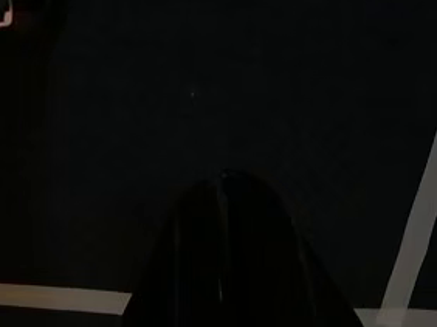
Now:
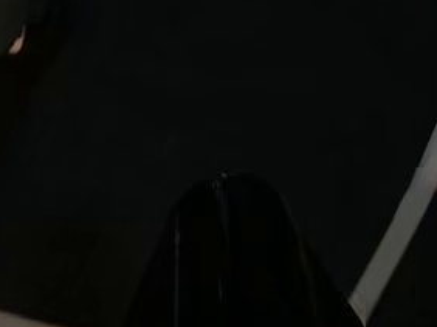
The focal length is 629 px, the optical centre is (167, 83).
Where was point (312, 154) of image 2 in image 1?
[341, 72]
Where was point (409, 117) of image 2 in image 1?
[435, 13]
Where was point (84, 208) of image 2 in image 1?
[126, 173]
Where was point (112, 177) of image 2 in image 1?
[146, 137]
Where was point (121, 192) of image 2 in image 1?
[159, 150]
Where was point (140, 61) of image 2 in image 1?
[148, 15]
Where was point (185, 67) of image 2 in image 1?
[193, 12]
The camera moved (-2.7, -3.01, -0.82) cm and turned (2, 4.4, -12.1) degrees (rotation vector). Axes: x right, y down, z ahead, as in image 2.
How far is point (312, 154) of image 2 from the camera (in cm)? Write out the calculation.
Match in image 1: (341, 72)
Lens distortion: small
Without the rotation = (341, 72) rotated by (-2, -4.4, 12.1) degrees = (287, 125)
Shift in y = 125 - 154 = -29 px
Pixels from centre = 125 - 83 = 42 px
Depth = (focal length × move down - pixels from centre × move ahead) / shift = (629 × (-3.01) - 42 × (-0.82)) / (-29) = (-1893.29 - (-34.44)) / (-29) = -1858.85 / (-29) = 64.1 cm
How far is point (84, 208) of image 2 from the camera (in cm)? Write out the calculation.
Match in image 1: (126, 173)
Lens distortion: small
Without the rotation = (126, 173) rotated by (-2, -4.4, 12.1) degrees = (57, 180)
Shift in y = 180 - 208 = -28 px
Pixels from centre = 180 - 83 = 97 px
Depth = (focal length × move down - pixels from centre × move ahead) / shift = (629 × (-3.01) - 97 × (-0.82)) / (-28) = (-1893.29 - (-79.54)) / (-28) = -1813.75 / (-28) = 64.8 cm
